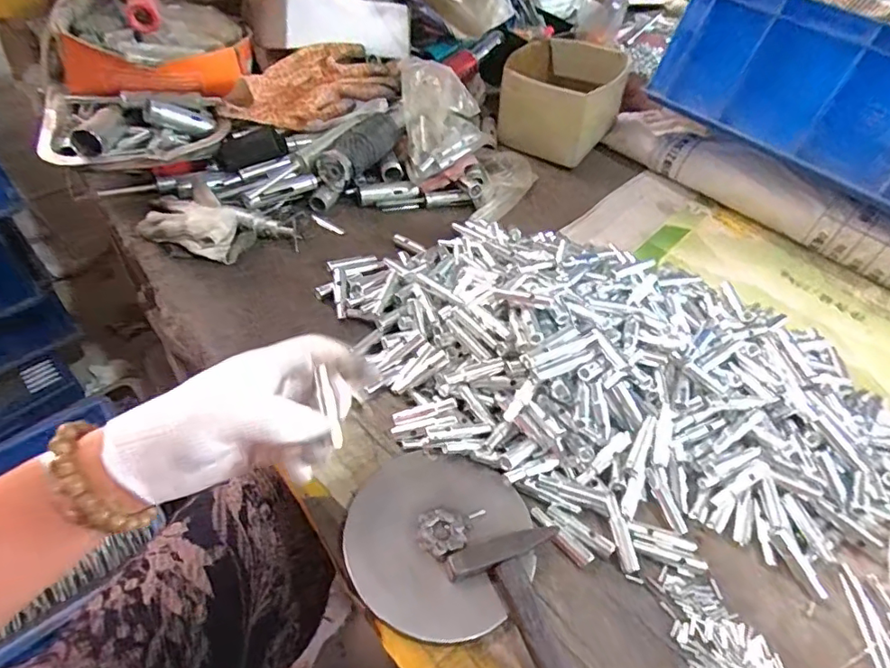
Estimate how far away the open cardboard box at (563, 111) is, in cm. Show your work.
Opposite edges: (498, 103), (621, 102)
True size ~ 17.1 cm
Apparent size = sqrt((621 - 498)**2 + (103 - 102)**2) = 123 px
Focal length ~ 540 px
Distance = focal length * true size / apparent size = 540 * 17.1 / 123 = 75.1 cm
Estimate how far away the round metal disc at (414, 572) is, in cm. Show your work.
Opposite edges: (437, 454), (437, 644)
True size ~ 12.8 cm
Apparent size = 644 - 454 = 190 px
Distance = focal length * true size / apparent size = 540 * 12.8 / 190 = 36.4 cm
